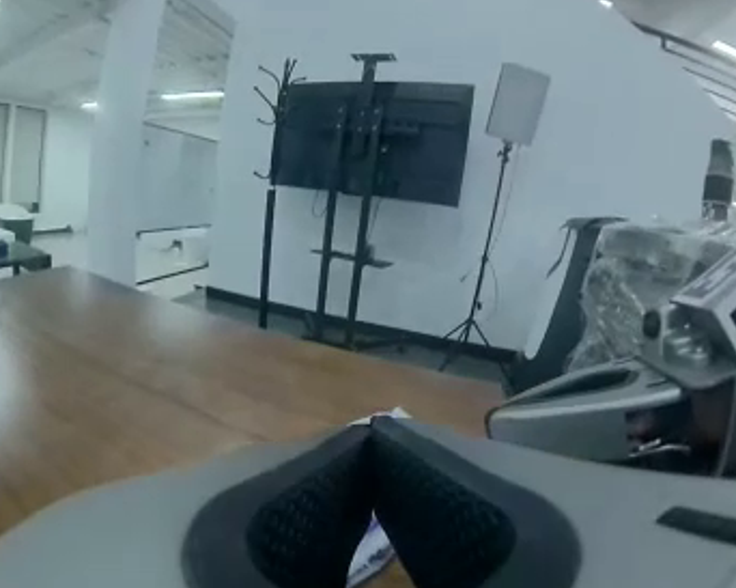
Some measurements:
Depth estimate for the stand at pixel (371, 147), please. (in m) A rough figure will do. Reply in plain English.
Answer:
The camera's distance to the stand at pixel (371, 147) comes out to 1.6 m.
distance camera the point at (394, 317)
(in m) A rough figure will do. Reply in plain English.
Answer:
From the viewpoint of this photo, the point at (394, 317) is 2.3 m away.
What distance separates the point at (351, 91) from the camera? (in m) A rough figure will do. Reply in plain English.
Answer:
In this image, the depth of the point at (351, 91) is roughly 1.7 m.
